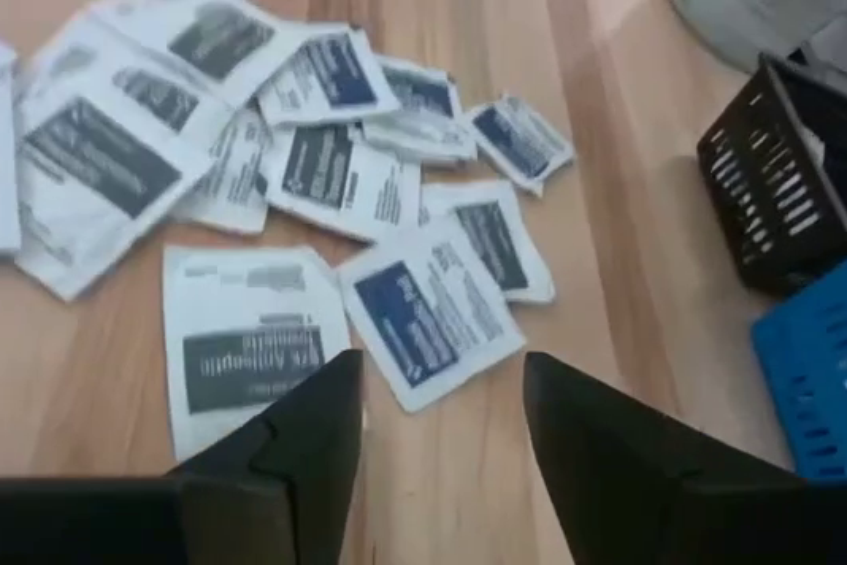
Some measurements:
For a straight-on approach to the black bin at pixel x=789, y=167, shift the end effector 16.5 cm to the right and 2.4 cm up.
